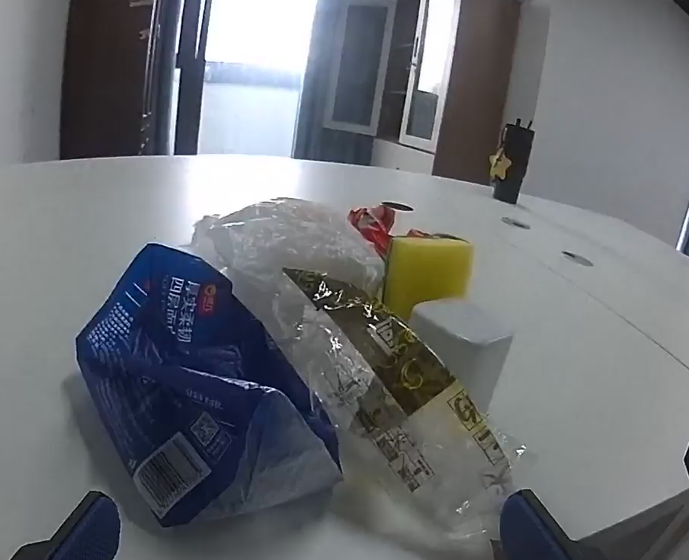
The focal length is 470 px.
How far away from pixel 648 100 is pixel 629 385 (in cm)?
291.6

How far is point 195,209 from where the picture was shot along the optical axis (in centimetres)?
63.8

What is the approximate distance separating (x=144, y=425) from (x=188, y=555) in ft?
0.193

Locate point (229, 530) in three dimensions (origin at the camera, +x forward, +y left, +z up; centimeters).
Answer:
(17.2, 4.8, -10.4)

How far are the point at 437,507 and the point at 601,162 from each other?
9.303ft

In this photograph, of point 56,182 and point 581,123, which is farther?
point 581,123

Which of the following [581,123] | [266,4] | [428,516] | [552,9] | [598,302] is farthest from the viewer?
[266,4]

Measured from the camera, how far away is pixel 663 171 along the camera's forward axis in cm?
258.1

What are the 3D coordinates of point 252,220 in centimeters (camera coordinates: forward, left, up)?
(29.3, 5.7, 3.9)

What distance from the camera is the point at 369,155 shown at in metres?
3.282

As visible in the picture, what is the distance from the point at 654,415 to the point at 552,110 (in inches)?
93.70

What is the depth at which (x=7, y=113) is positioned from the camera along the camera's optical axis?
4.297 ft

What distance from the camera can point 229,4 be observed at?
2.991 metres

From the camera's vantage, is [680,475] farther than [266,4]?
No

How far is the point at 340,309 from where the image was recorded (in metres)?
0.236

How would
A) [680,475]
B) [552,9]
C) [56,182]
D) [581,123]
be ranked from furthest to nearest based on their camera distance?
[581,123] > [552,9] > [56,182] > [680,475]

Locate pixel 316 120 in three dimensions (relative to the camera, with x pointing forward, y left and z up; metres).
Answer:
(3.302, 0.185, 1.175)

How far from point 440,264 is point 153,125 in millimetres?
2983

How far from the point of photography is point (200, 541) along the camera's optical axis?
164 millimetres

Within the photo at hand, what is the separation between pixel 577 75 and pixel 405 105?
3.499 feet

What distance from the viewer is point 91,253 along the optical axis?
1.447 feet

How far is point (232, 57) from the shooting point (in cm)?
317.6

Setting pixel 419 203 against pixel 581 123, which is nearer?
pixel 419 203
